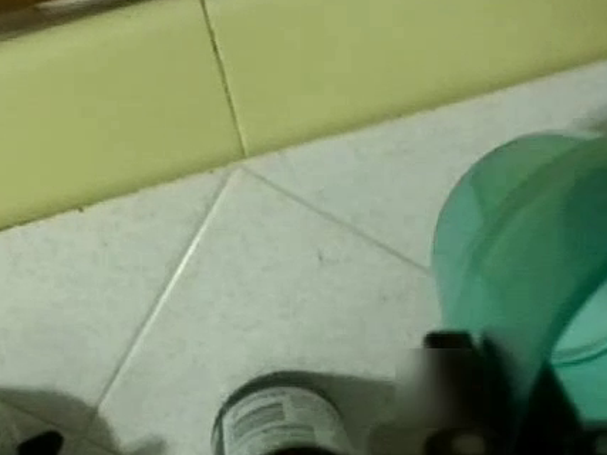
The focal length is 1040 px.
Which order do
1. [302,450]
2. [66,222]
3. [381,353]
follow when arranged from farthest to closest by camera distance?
[381,353]
[66,222]
[302,450]

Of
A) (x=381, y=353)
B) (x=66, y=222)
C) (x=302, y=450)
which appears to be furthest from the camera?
(x=381, y=353)

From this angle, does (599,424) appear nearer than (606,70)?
Yes

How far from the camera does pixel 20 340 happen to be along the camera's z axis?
343mm

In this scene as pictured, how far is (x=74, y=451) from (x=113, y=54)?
0.446ft

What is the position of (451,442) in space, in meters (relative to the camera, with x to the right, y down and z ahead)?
(0.018, 0.027, 0.127)

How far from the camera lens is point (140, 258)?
342 millimetres

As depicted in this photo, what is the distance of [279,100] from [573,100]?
0.319 feet

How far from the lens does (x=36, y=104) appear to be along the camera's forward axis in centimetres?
32.3

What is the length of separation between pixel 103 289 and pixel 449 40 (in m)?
0.14

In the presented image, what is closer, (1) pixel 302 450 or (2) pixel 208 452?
(1) pixel 302 450

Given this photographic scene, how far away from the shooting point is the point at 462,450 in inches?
4.92

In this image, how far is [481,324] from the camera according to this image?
0.560 feet

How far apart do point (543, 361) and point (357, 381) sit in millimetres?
221

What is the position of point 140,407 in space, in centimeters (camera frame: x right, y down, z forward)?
(-5.6, 6.2, 35.4)

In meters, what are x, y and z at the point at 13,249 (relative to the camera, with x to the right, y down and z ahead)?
(-0.094, 0.007, 0.335)

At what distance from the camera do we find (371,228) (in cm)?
35.0

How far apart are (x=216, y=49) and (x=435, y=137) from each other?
0.252ft

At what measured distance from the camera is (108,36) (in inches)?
12.64

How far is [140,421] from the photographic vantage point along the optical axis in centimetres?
35.6

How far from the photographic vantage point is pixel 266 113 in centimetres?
33.3

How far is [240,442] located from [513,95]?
0.14 metres

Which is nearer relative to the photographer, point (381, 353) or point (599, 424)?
point (599, 424)
